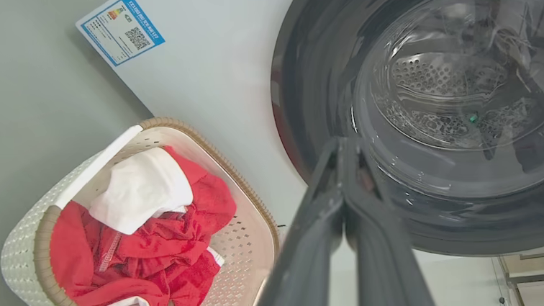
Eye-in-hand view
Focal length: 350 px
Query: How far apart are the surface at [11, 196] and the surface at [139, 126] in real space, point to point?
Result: about 17.9 centimetres
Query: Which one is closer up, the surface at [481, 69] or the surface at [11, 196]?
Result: the surface at [481, 69]
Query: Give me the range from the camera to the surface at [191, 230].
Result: about 48.8 centimetres
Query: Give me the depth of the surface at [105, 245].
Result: about 45.1 centimetres
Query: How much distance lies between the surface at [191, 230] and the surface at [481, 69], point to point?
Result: about 43.1 centimetres
